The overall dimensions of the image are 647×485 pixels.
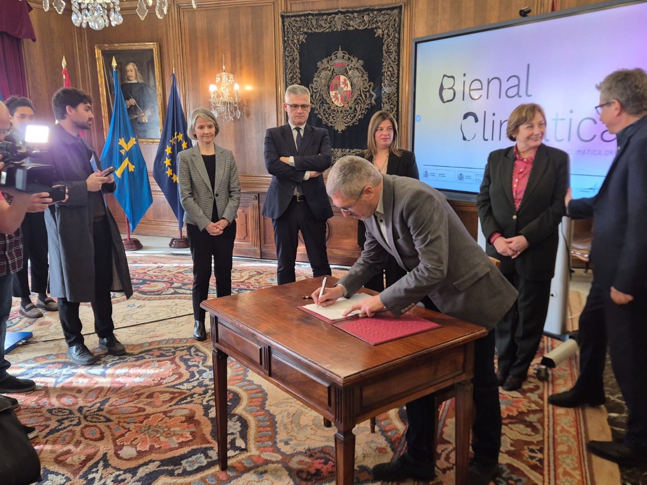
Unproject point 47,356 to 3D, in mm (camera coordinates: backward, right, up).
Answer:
(-3413, -1826, -756)

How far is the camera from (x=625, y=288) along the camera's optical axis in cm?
203

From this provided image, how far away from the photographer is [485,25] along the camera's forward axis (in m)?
4.38

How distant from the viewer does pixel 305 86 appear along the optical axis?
5898 mm

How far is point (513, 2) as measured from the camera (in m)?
5.00

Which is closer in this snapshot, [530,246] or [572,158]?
[530,246]

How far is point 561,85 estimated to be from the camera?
4.03 meters

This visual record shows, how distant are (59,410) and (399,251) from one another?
6.70 ft

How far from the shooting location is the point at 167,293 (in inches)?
186

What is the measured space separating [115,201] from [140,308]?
355 cm

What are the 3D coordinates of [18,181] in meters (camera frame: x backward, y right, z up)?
(-2.03, -1.19, 0.24)

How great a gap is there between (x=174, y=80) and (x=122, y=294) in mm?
2833

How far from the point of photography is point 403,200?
1.75m

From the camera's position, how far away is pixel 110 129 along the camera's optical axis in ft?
19.7

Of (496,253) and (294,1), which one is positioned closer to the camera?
(496,253)

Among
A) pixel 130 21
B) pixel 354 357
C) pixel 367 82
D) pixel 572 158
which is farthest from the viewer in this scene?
pixel 130 21

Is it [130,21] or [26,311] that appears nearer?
[26,311]

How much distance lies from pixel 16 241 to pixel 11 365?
3.25 ft

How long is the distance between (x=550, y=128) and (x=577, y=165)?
1.21 feet

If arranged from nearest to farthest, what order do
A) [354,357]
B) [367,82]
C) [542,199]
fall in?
[354,357]
[542,199]
[367,82]

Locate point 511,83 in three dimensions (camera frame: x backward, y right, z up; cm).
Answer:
(-436, 159, 135)

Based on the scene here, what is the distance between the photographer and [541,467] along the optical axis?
7.04 ft

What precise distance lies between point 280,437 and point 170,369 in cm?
108
